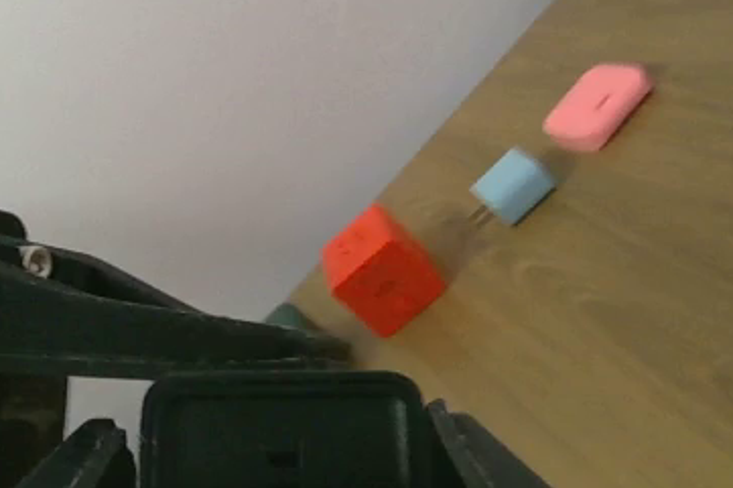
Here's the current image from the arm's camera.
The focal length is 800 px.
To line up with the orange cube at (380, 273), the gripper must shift right.
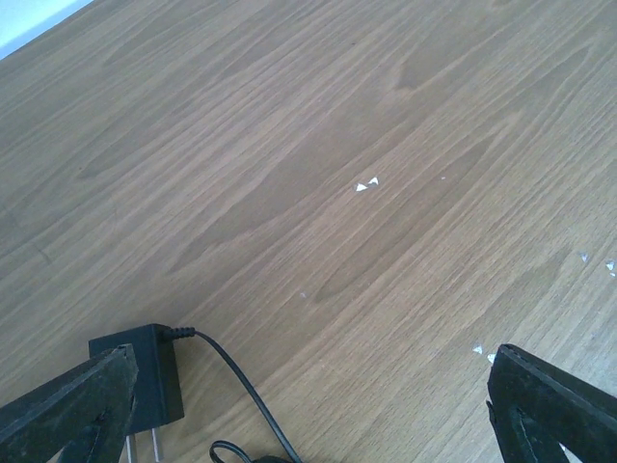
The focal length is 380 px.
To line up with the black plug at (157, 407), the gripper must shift left.
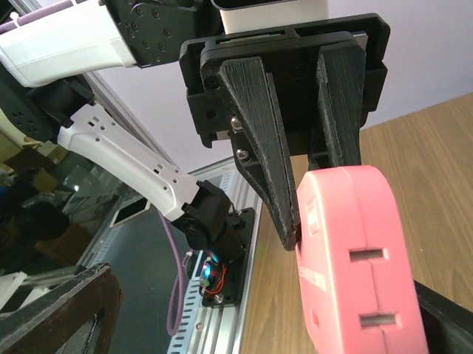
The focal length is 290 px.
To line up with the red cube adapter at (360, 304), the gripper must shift right.
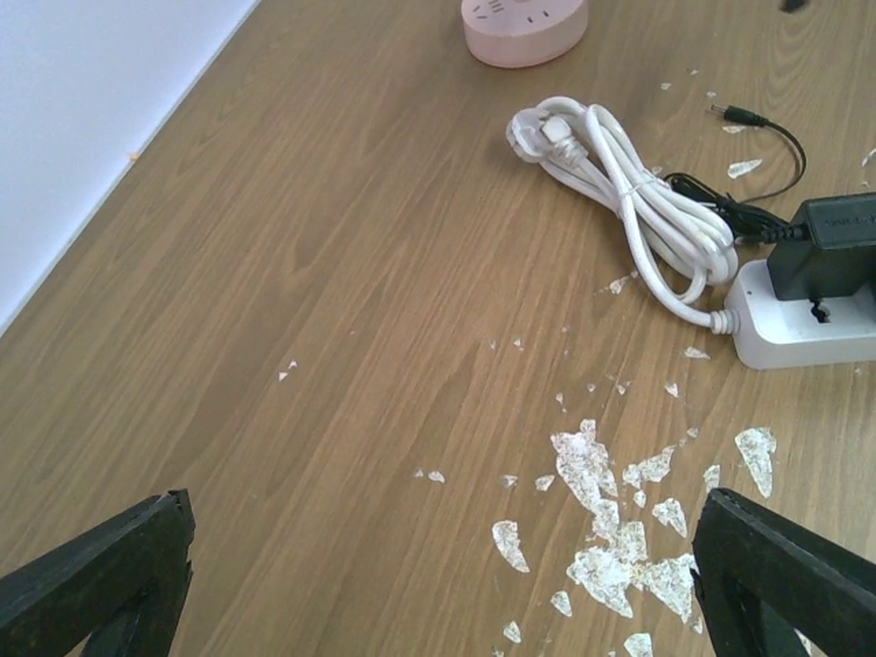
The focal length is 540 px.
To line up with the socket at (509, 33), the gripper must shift right.
